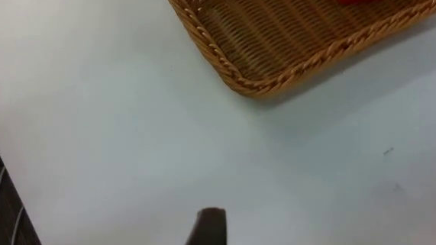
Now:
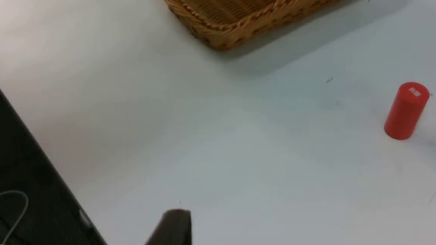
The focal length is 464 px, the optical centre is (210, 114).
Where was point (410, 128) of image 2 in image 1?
out of view
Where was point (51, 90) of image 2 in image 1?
[48, 142]
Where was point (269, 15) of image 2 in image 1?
[320, 67]
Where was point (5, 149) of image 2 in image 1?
hidden
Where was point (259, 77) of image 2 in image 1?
[299, 139]
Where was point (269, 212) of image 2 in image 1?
out of view
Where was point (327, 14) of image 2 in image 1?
[392, 45]
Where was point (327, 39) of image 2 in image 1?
[389, 85]
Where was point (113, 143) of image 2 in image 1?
[117, 229]
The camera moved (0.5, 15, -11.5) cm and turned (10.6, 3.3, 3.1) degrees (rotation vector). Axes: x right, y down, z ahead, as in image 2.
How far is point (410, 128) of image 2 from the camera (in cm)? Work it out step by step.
In image 1: out of view, so can't triangulate
Depth by eye ≈ 47.8 cm
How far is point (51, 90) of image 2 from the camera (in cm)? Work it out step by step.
In image 1: (48, 142)
Lens distortion: small
With the camera's turn undone = (48, 142) rotated by (-10.6, -3.3, -3.1) degrees = (16, 242)
Shift in y = 242 - 90 = 152 px
Pixels from centre = 242 - 114 = 128 px
Depth = (focal length × move down - pixels from centre × move ahead) / shift = (464 × 15 - 128 × (-11.5)) / 152 = (6960 - (-1472)) / 152 = 8432 / 152 = 55.5 cm
